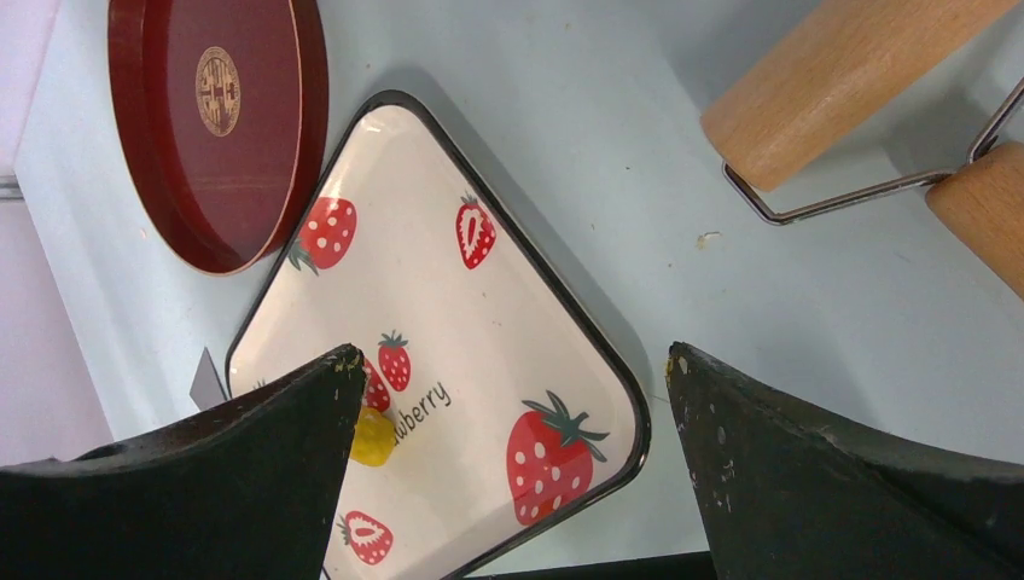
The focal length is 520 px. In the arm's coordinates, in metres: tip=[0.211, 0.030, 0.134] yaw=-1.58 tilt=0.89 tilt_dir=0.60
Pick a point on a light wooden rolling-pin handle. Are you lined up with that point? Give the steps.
Light wooden rolling-pin handle: at (865, 45)
Going straight down, the gripper lands at: (665, 288)
Gap right in the image: about 0.072 m
Gap up in the image: about 0.090 m
Image right, in the arm's axes = (cos(yaw), sin(yaw)) = (cos(-1.58), sin(-1.58)) = (-0.009, -1.000)
Image up, in the arm's axes = (-sin(yaw), cos(yaw)) = (1.000, -0.009)
Move = gap right * image right + gap up * image up = 0.072 * (-0.009, -1.000) + 0.090 * (1.000, -0.009) = (0.089, -0.073) m
Goal = tip + move = (0.211, 0.030) + (0.089, -0.073) = (0.300, -0.043) m
Length of the move = sqrt(0.089^2 + (-0.073)^2) = 0.115 m
Lined up (within 0.02 m)? 0.115 >= 0.02, so no
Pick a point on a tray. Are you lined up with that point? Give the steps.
Tray: at (411, 277)
Going straight down, the gripper lands at: (665, 288)
Gap right in the image: about -0.167 m
Gap up in the image: about -0.010 m (measured in the arm's xy plane; from this camera angle, the point appears above the landing spot)
Image right, in the arm's axes = (cos(yaw), sin(yaw)) = (cos(-1.58), sin(-1.58)) = (-0.009, -1.000)
Image up, in the arm's axes = (-sin(yaw), cos(yaw)) = (1.000, -0.009)
Move = gap right * image right + gap up * image up = -0.167 * (-0.009, -1.000) + (-0.010) * (1.000, -0.009) = (-0.008, 0.167) m
Goal = tip + move = (0.211, 0.030) + (-0.008, 0.167) = (0.203, 0.197) m
Length of the move = sqrt((-0.008)^2 + 0.167^2) = 0.167 m
Lined up (within 0.02 m)? 0.167 >= 0.02, so no
